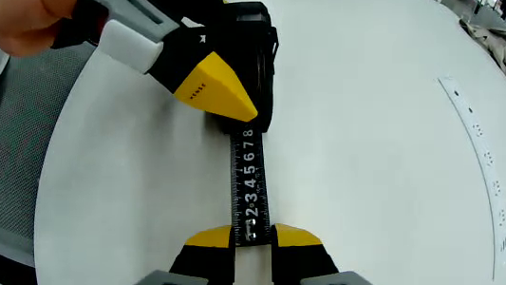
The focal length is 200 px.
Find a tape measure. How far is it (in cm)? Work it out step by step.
Pixel: (248, 181)
Edge pixels: (232, 188), (265, 185)
Size in pixels = sqrt((265 - 232)^2 + (188 - 185)^2) = 33 px
True size ≈ 2.1 cm
Depth = focal length * true size / size in pixels = 200 * 2.1 / 33 = 12.7 cm
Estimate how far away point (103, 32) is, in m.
0.06
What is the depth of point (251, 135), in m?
0.15
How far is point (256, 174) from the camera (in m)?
0.13
